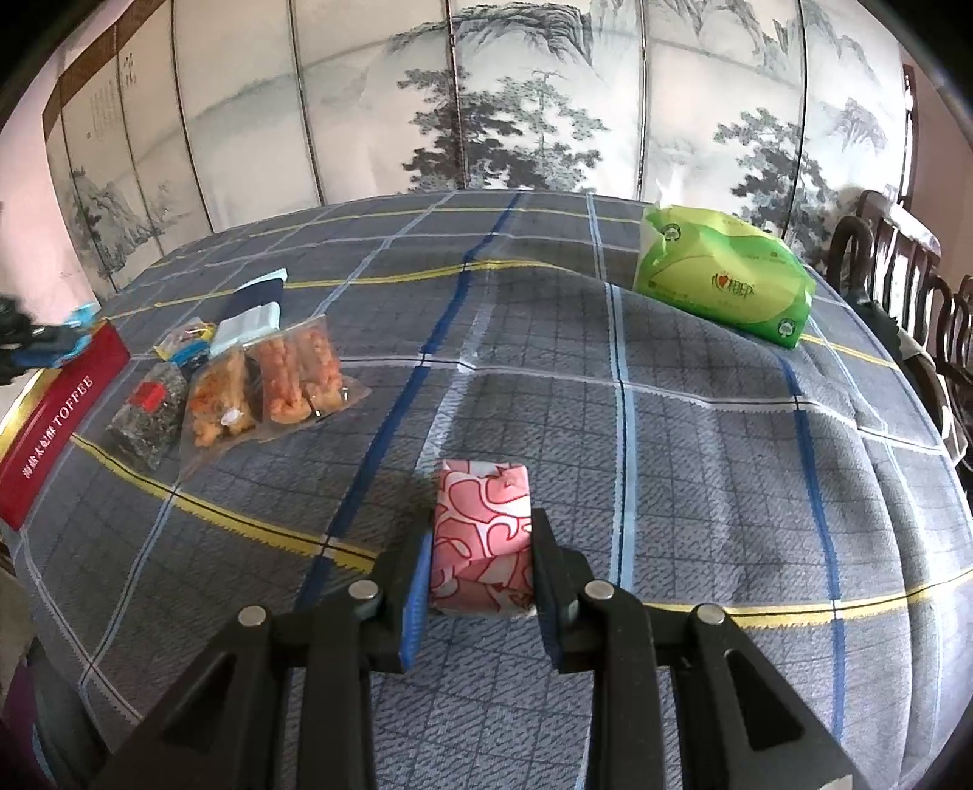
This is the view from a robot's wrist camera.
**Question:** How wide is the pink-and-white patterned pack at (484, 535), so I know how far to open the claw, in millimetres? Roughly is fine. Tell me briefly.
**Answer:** Edge to edge, the pink-and-white patterned pack at (484, 535) spans 28mm.

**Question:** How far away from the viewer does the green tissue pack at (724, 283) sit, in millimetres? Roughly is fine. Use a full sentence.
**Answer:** Measured from the camera, the green tissue pack at (724, 283) is 193mm away.

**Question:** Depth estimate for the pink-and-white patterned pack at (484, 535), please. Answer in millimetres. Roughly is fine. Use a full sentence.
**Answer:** The pink-and-white patterned pack at (484, 535) appears at a camera distance of 102mm.

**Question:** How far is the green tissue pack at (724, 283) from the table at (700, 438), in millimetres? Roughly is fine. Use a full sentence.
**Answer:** As the crow flies, the green tissue pack at (724, 283) to the table is 122mm.

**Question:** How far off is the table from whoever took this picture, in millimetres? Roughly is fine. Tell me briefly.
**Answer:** The table lies at roughly 149mm from the camera.

